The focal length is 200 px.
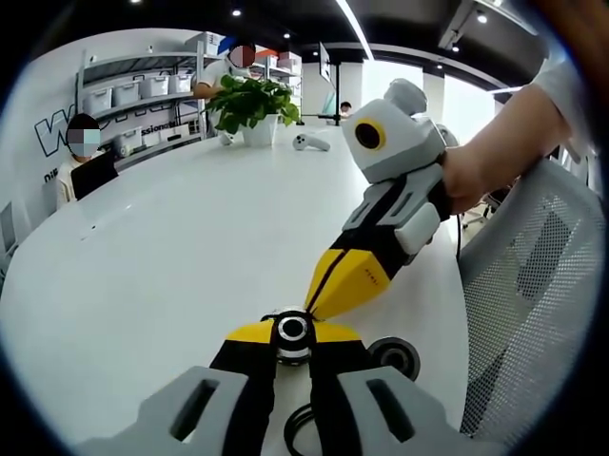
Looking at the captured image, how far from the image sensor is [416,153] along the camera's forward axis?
12.4 cm

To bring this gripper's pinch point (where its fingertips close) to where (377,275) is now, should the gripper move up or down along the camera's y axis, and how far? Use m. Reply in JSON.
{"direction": "up", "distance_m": 0.033}

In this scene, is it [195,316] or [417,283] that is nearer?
[195,316]

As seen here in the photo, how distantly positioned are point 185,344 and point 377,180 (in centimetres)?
21.7

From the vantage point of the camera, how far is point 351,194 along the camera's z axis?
1.146 ft

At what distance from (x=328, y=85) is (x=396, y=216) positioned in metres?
5.595

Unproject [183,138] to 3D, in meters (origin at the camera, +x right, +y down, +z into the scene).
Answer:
(-1.368, -1.078, 1.880)

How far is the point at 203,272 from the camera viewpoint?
18.8 cm

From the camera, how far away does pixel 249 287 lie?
17.6cm

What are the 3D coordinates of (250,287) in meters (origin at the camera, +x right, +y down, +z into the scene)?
(-0.046, 0.052, 0.176)

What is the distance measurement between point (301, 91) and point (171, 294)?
5.032 m

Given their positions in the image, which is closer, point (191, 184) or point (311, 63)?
point (191, 184)

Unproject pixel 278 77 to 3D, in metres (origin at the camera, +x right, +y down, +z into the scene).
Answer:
(-0.486, -3.347, 3.448)

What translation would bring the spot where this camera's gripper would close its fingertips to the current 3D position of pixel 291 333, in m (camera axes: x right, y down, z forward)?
(-0.010, 0.011, 0.008)

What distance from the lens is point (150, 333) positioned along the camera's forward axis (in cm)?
12.0

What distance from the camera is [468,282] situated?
0.601 ft

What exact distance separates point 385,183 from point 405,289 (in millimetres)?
103

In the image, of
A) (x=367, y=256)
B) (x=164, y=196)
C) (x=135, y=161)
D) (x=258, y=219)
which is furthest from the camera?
(x=135, y=161)

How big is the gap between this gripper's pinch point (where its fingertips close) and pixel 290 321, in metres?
0.015

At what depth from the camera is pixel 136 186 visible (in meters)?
0.431

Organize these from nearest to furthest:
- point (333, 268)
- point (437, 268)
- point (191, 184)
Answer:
1. point (333, 268)
2. point (437, 268)
3. point (191, 184)

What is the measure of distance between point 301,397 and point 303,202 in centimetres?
26.8

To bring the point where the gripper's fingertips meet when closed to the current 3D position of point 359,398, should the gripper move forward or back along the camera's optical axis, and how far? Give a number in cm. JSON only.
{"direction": "back", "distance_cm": 7.3}

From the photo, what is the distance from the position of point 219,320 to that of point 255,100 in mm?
707

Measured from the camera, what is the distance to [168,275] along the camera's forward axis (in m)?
0.180

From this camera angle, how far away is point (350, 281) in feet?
0.350
